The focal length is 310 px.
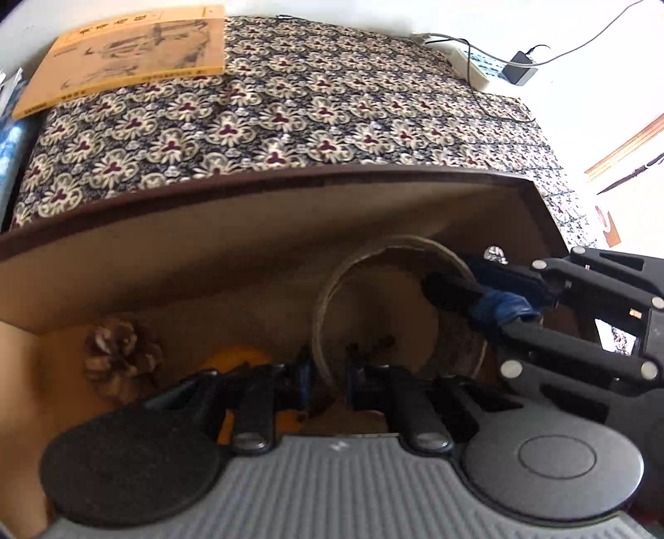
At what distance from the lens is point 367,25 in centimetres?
36.4

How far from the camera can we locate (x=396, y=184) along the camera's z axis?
12.3 centimetres

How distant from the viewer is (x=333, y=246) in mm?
163

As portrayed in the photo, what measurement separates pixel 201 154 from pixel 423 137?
0.736 ft

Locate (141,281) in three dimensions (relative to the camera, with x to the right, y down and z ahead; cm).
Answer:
(-9.0, 0.3, 11.7)

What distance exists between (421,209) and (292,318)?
9.8 centimetres

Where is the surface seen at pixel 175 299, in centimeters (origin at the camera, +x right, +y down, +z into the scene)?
(-9.3, 1.4, 15.3)

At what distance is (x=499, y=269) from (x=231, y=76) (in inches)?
11.26

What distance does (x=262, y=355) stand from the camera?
0.531ft

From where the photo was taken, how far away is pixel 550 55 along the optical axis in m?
0.356

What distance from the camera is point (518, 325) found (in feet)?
0.285

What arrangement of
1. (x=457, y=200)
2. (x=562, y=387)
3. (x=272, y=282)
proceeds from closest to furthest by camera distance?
(x=562, y=387) < (x=457, y=200) < (x=272, y=282)

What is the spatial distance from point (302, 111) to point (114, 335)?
23.9cm

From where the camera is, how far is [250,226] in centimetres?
11.5

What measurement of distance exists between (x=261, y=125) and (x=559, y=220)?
40.1 centimetres

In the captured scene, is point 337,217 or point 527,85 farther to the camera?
point 527,85

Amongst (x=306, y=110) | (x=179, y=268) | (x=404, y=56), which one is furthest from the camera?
(x=404, y=56)

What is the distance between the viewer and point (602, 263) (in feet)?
0.323

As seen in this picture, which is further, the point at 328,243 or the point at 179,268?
the point at 328,243

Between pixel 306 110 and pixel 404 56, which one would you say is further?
pixel 404 56

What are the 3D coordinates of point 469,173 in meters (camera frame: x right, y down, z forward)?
(0.060, -0.048, 0.132)

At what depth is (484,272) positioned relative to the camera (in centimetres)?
13.0
